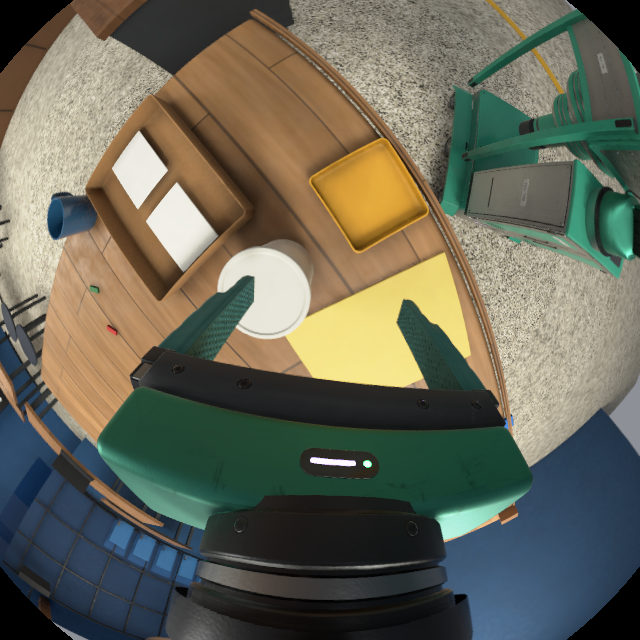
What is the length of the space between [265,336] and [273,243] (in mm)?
119

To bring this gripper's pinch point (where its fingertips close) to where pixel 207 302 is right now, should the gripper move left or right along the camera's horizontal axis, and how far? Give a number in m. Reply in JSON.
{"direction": "left", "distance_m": 0.078}

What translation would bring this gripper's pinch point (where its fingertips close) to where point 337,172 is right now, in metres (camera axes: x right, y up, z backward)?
(0.018, 0.193, -0.096)

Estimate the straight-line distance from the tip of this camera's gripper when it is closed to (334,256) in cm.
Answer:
17.2

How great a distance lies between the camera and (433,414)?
0.069 metres

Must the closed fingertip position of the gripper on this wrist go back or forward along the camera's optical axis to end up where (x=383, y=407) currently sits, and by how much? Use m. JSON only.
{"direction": "back", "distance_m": 0.137}

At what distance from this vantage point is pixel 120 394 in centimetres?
53.1

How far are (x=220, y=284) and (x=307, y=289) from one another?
9.6 centimetres

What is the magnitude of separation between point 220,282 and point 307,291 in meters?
0.096

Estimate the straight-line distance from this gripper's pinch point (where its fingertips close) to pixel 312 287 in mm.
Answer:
178

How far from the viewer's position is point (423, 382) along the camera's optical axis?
0.453 meters

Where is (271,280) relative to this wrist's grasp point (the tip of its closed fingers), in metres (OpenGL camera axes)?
(-0.057, 0.023, -0.039)

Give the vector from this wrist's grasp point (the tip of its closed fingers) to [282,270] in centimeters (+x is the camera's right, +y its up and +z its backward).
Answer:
(-4.5, 3.3, -3.4)

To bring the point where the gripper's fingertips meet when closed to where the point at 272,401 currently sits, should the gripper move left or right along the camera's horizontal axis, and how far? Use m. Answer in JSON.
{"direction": "left", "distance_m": 0.021}

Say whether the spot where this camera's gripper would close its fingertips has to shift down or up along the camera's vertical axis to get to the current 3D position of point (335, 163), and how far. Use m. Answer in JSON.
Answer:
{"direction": "up", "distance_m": 0.195}

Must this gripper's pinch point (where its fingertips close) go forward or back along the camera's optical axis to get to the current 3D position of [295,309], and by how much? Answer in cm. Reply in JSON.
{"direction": "forward", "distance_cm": 5.2}

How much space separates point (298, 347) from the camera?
42.1 centimetres

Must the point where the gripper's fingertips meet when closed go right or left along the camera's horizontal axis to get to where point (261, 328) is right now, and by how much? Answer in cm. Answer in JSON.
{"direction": "left", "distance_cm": 7.3}

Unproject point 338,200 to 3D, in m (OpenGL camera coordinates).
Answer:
(0.027, 0.172, -0.321)

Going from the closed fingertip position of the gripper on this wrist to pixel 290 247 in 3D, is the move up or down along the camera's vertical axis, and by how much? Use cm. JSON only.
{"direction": "up", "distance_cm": 7.4}
